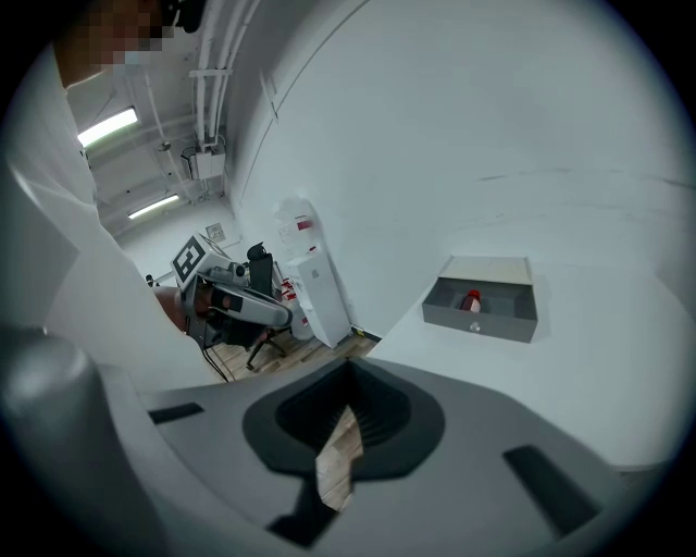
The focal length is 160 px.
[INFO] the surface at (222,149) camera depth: 1722 millimetres.
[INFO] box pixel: (479,323)
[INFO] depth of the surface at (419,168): 535 millimetres.
